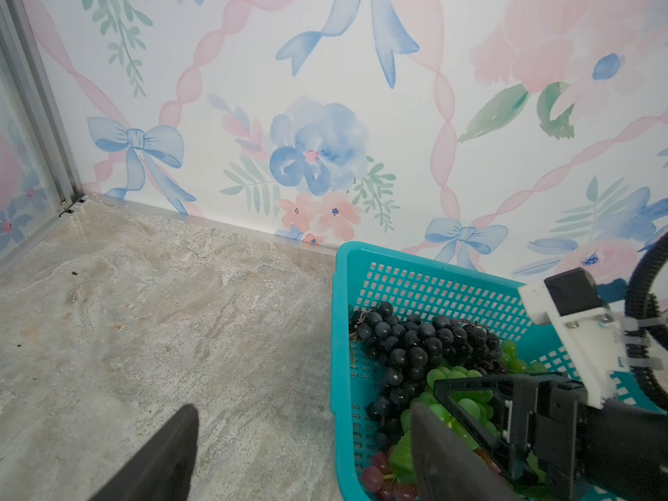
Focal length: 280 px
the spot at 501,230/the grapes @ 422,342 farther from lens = spot at 501,230
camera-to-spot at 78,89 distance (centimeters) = 36.6
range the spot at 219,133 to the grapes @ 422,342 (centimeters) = 38.6
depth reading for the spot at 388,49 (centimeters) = 36.0
